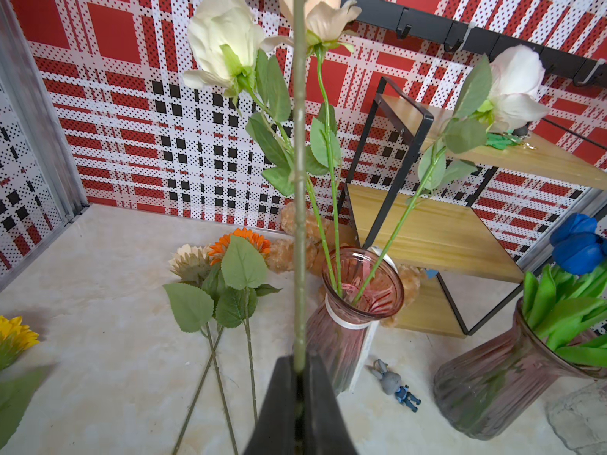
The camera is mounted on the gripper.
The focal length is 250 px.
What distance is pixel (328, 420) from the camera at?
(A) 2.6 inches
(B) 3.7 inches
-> (A)
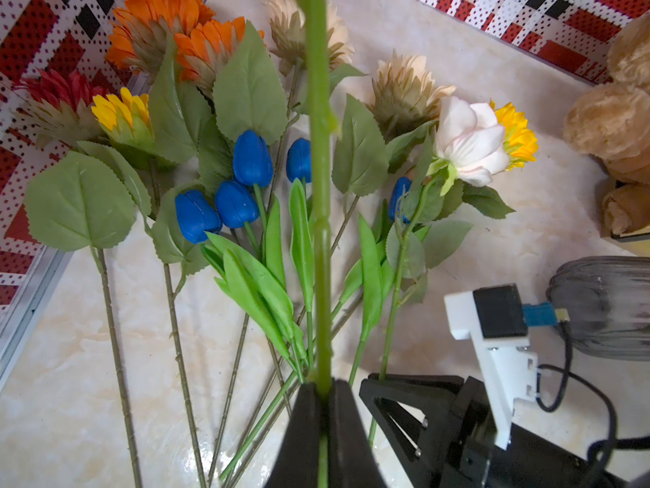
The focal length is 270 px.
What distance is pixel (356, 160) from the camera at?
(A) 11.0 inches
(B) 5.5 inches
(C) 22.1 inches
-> (A)
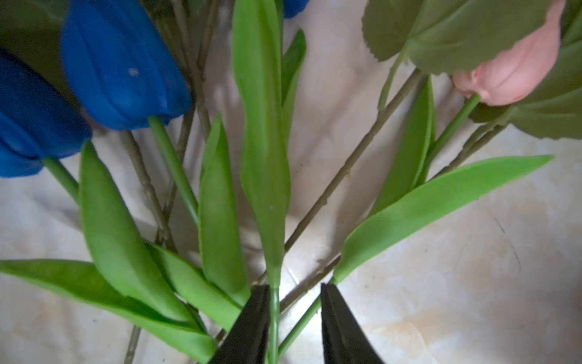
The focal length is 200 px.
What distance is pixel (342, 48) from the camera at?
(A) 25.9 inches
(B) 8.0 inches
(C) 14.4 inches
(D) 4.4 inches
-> (D)
